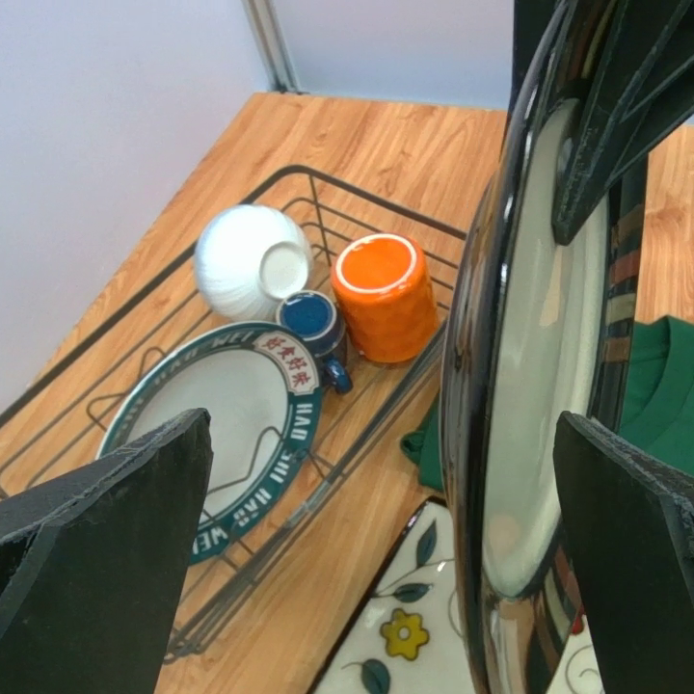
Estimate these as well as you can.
The true width of the orange mug at <382, 282> is 8 cm.
Between the square white flower-patterned plate at <399, 652> and the orange mug at <382, 282>, the one lying at greater depth is the orange mug.
The depth at the dark blue mug at <309, 316> is 53 cm.
The physical length of the orange mug at <382, 282> comes to roughly 12 cm.
